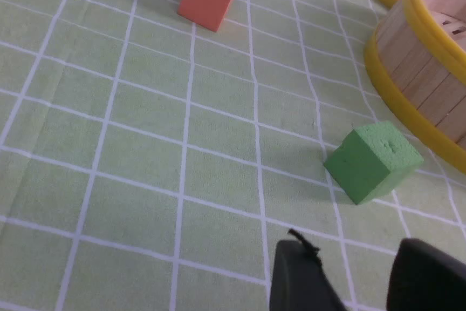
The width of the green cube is 1.9 inches.
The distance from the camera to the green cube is 11.1 inches.
